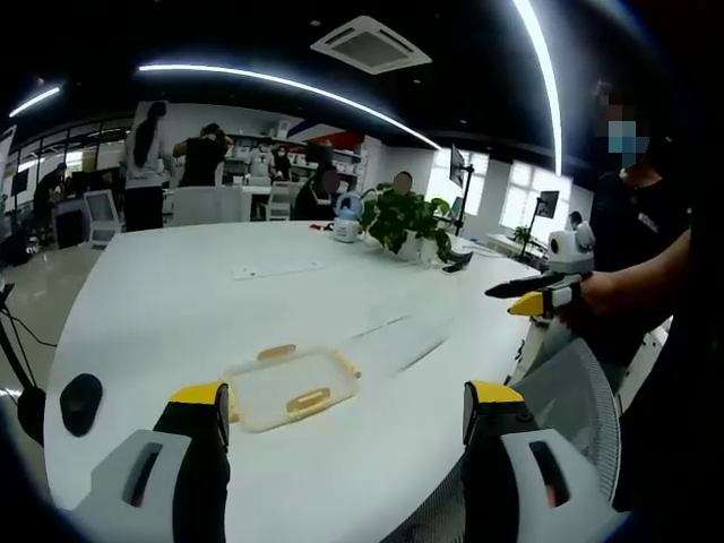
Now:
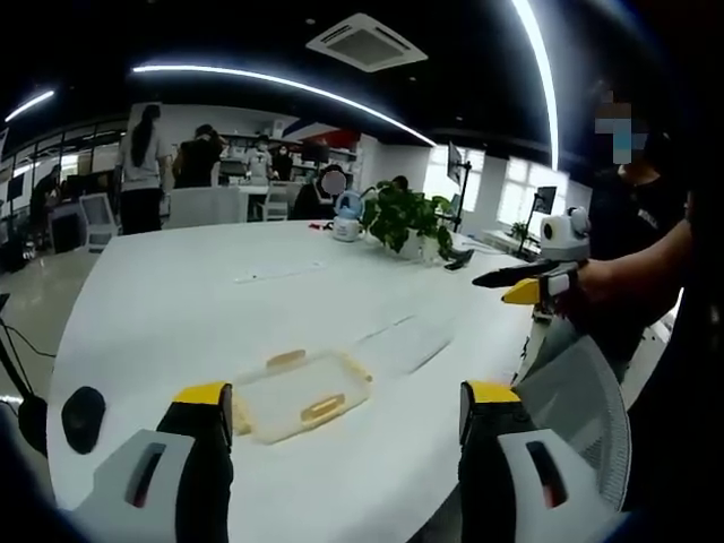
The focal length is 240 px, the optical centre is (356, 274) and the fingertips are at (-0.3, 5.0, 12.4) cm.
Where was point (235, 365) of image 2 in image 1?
[229, 358]
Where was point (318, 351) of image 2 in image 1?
[309, 347]
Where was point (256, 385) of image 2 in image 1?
[246, 376]
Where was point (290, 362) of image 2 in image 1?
[280, 356]
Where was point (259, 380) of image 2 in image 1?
[250, 372]
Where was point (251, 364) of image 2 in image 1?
[243, 357]
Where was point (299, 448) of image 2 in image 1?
[287, 438]
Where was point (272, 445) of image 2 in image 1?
[259, 433]
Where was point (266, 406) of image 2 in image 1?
[255, 397]
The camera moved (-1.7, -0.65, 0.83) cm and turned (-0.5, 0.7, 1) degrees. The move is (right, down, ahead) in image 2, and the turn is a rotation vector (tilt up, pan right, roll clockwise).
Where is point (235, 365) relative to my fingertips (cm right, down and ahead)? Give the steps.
Match in image 1: (229, 358)
Lens distortion: too large to triangulate
Estimated depth ≈ 29.7 cm
Right of the camera ≈ -17.4 cm
Down from the camera ≈ 13.2 cm
From the fingertips = (right, down, depth) - fingertips = (-17.4, 13.2, 29.7) - (-0.3, 5.0, 12.4) = (-17.1, 8.2, 17.3) cm
If I closed now, would that point be between the fingertips? no
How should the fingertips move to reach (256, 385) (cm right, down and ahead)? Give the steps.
Match in image 1: (246, 376)
Lens distortion: too large to triangulate
Estimated depth ≈ 27.7 cm
Right of the camera ≈ -13.4 cm
Down from the camera ≈ 14.8 cm
From the fingertips = (right, down, depth) - fingertips = (-13.4, 14.8, 27.7) - (-0.3, 5.0, 12.4) = (-13.1, 9.8, 15.3) cm
If I closed now, would that point be between the fingertips? no
